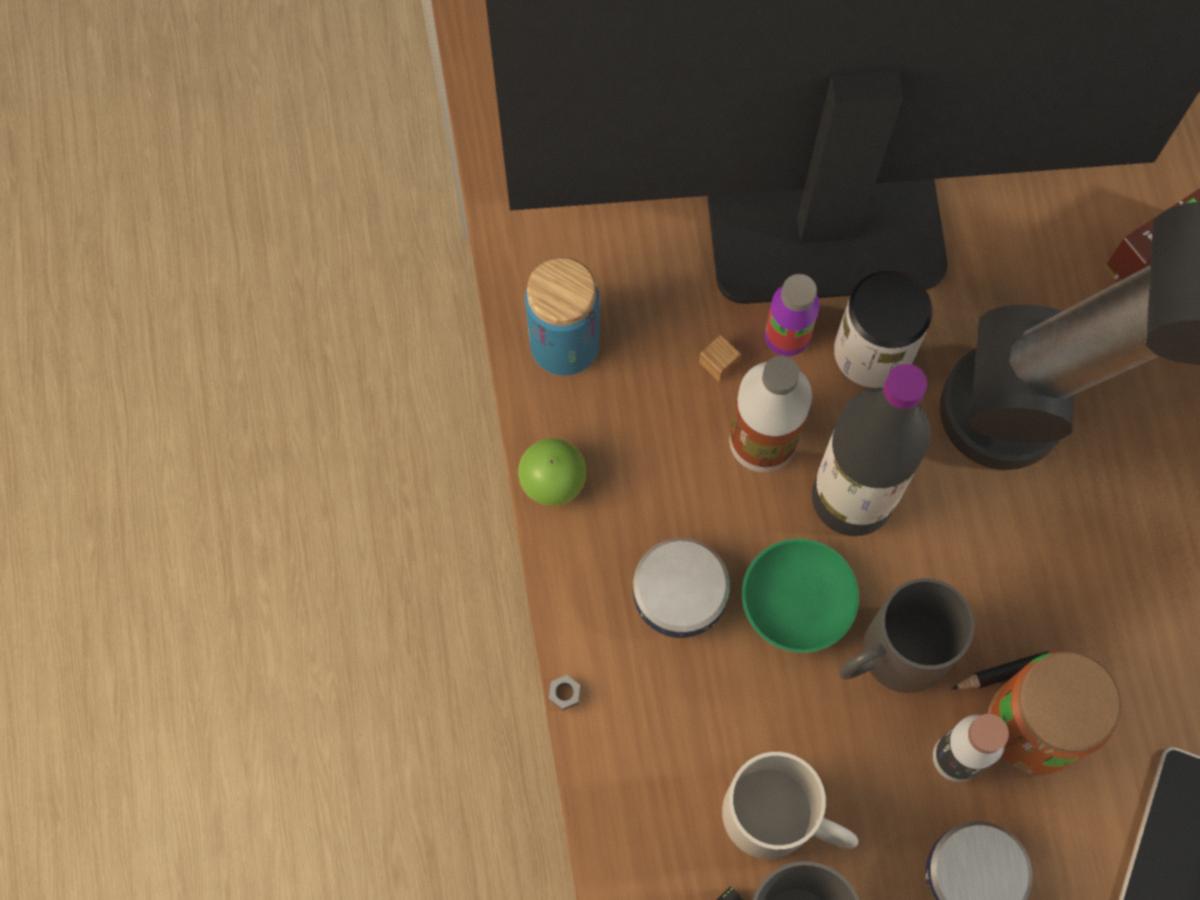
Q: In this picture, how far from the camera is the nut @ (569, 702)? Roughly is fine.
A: Roughly 1.5m.
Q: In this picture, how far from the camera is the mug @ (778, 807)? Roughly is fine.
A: Roughly 1.5m.
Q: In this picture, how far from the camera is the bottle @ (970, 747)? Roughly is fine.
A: Roughly 1.4m.
